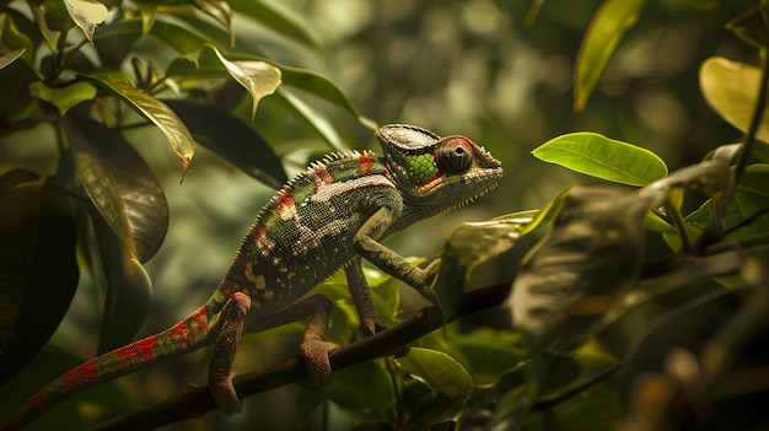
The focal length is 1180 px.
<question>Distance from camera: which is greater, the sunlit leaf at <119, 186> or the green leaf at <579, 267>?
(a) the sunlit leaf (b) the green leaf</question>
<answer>(a) the sunlit leaf</answer>
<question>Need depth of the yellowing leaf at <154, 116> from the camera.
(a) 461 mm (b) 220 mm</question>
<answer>(a) 461 mm</answer>
